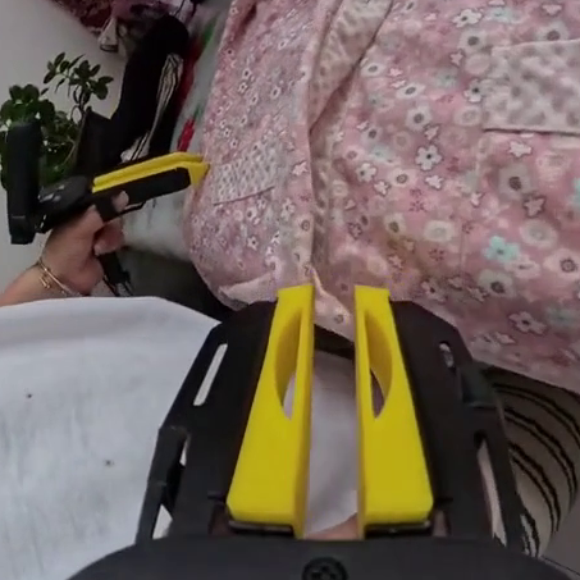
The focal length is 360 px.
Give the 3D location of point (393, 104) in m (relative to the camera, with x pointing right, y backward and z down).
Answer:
(0.047, -0.151, -0.086)

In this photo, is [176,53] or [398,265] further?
[176,53]

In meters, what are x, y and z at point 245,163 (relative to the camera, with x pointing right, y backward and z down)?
(-0.036, -0.271, -0.098)

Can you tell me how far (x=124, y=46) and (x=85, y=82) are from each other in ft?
1.426

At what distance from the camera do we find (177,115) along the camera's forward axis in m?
0.553

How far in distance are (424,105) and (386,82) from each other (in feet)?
0.101

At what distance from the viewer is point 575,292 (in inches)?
3.49

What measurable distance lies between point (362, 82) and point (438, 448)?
0.174m

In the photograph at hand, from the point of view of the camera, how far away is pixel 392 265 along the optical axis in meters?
0.151

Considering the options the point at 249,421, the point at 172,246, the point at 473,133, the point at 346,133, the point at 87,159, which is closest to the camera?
the point at 249,421

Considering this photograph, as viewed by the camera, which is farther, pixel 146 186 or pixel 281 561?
pixel 146 186

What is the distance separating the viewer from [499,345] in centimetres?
12.3

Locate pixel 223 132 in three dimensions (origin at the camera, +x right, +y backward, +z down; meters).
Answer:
(-0.065, -0.326, -0.150)

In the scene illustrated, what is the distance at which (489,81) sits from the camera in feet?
0.362

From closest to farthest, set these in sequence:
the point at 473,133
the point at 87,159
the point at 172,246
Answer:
the point at 473,133 < the point at 172,246 < the point at 87,159

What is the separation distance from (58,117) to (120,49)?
0.506m

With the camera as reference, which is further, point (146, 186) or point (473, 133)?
point (146, 186)

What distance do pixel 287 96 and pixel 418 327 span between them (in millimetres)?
211

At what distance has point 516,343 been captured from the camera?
0.116m

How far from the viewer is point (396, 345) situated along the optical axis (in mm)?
91

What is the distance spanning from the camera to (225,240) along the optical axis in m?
0.287

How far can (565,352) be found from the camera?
0.099 meters

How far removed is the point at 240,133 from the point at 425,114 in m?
0.199
